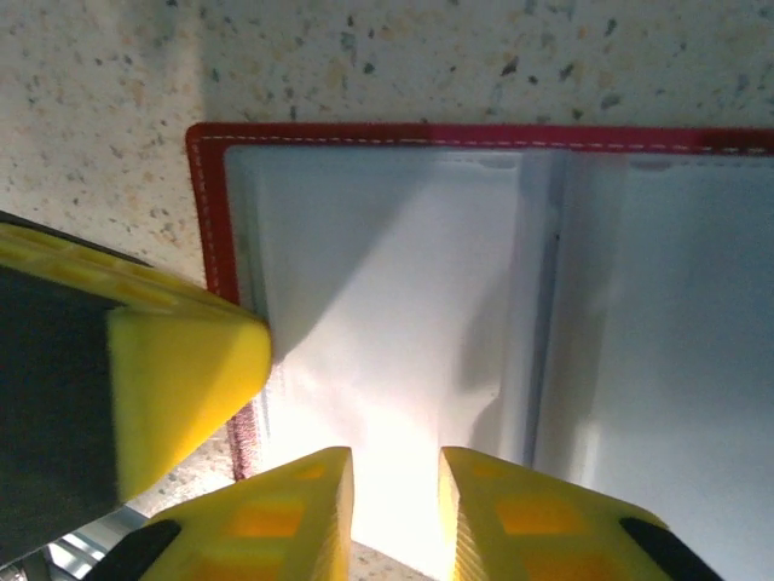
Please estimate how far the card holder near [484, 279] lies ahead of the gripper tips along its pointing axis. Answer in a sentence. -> It's 1.6 cm.
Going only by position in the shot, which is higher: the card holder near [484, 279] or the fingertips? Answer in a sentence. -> The card holder near [484, 279] is higher in the shot.
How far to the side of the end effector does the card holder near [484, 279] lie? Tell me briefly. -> Looks like 1.7 cm to the right.
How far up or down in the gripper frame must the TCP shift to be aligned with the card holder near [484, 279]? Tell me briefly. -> Approximately 3.4 cm up.
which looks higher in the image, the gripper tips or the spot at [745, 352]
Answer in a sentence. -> In the image, the spot at [745, 352] appears higher than the gripper tips.
